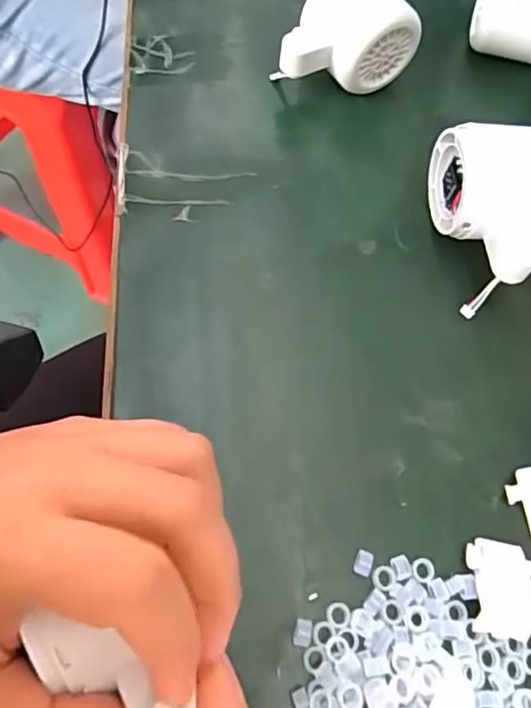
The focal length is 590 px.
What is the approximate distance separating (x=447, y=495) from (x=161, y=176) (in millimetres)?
214

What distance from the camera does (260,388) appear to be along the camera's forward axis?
280 mm

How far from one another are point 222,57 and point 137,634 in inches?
12.70

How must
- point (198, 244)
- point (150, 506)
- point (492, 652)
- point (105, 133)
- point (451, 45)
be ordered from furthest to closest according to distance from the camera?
point (105, 133), point (451, 45), point (198, 244), point (492, 652), point (150, 506)

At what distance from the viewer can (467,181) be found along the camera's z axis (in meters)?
0.277

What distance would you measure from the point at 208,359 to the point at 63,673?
13.5cm

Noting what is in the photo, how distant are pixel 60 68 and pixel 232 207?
0.426 metres

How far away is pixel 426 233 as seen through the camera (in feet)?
1.031

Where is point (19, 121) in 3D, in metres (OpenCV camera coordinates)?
(-0.327, -0.320, 0.772)

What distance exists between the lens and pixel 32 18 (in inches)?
22.76

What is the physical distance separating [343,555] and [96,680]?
102 mm

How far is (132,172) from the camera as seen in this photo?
12.28 inches

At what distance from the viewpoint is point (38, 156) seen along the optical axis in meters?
0.832

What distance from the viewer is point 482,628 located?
241 millimetres

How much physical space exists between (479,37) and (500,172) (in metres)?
0.148

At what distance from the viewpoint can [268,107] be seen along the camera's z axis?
0.347 metres

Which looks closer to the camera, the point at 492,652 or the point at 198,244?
the point at 492,652

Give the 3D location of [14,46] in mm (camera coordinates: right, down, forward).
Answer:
(-266, -333, 603)

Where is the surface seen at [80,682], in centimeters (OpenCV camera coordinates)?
(-5.2, 9.0, 18.9)

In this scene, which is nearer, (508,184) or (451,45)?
(508,184)

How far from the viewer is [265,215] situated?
31.1 centimetres

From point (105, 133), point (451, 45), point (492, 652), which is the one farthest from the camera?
point (105, 133)
